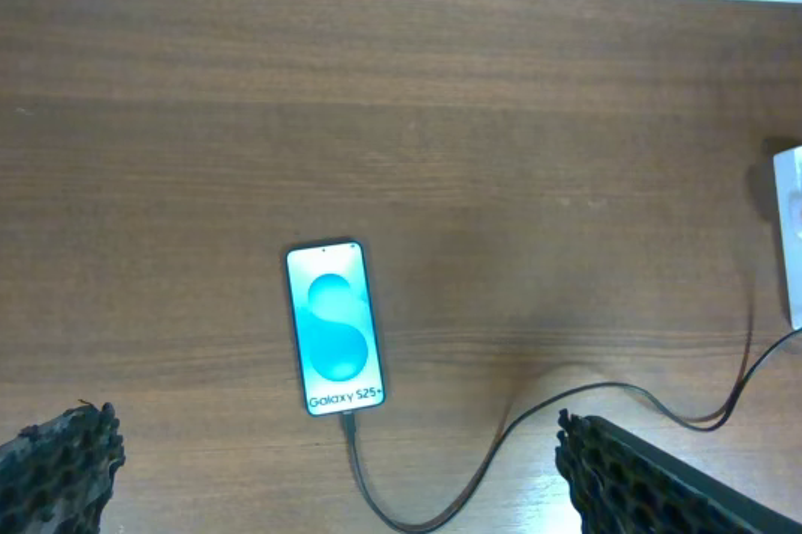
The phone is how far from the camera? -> 46.1 centimeters.
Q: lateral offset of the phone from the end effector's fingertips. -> Left by 1.1 centimeters.
